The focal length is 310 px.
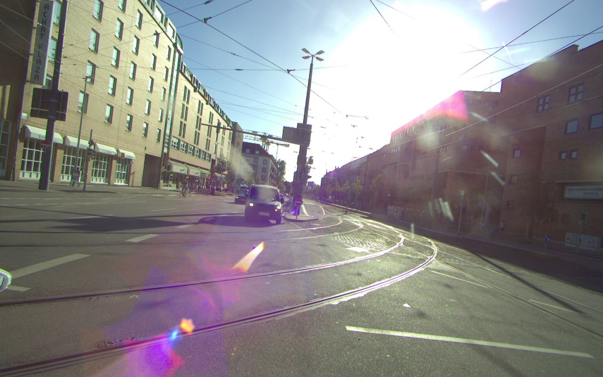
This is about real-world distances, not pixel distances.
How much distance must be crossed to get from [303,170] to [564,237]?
2938 cm

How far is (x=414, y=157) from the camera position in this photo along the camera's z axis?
67648mm

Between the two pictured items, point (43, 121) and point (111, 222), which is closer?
point (111, 222)

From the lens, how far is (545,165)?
118ft

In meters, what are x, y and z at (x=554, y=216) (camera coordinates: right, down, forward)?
(23.33, 1.79, 28.77)

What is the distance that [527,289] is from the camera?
740 cm

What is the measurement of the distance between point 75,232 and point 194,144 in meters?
53.7

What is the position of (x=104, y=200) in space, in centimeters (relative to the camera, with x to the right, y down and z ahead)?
(-1105, 22, 1724)

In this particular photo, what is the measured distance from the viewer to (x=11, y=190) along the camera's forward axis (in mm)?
16391

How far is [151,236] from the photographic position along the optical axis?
803 cm

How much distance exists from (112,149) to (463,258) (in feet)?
110

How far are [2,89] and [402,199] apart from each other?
219ft

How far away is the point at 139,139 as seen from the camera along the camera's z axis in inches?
1478

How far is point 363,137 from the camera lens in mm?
20033

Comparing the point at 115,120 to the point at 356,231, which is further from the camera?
the point at 115,120

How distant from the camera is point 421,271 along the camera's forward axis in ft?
25.9

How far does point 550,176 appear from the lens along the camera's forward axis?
35018mm

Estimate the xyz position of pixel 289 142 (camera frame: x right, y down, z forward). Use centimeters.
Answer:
(-101, -400, 2380)

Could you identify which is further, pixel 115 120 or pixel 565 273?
pixel 115 120

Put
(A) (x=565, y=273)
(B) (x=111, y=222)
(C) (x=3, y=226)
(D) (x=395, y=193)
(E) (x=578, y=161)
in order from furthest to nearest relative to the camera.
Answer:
(D) (x=395, y=193), (E) (x=578, y=161), (A) (x=565, y=273), (B) (x=111, y=222), (C) (x=3, y=226)

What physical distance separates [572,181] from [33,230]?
4271 centimetres

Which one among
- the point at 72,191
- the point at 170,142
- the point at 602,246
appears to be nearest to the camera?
the point at 72,191

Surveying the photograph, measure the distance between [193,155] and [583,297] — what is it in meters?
58.7
